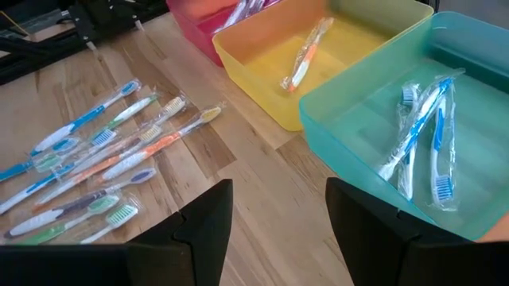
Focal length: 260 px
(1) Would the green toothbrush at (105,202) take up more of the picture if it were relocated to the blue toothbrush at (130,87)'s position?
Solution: No.
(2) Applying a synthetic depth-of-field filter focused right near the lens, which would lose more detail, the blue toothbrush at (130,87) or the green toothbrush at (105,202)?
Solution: The blue toothbrush.
